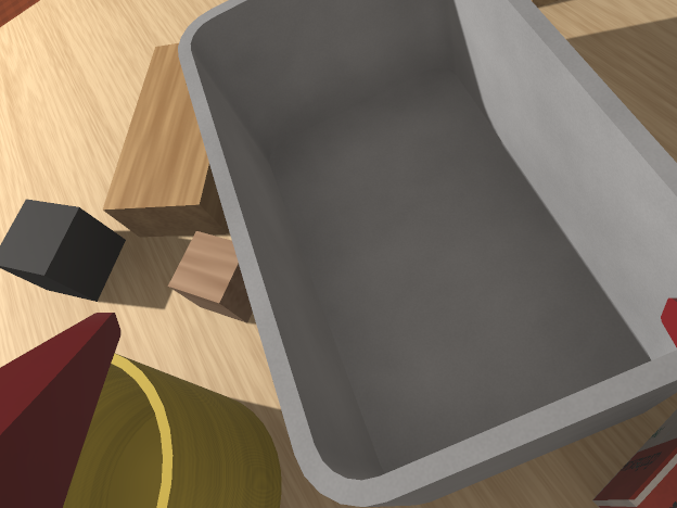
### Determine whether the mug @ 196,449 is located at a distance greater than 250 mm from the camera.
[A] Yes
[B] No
B

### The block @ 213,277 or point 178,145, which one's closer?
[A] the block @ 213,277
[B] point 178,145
A

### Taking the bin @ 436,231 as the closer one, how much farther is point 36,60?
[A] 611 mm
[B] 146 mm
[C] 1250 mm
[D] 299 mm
B

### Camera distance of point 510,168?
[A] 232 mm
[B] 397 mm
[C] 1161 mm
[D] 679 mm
A

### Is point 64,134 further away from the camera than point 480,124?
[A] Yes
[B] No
A

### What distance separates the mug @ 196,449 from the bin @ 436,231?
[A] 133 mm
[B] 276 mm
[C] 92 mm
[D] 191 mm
A

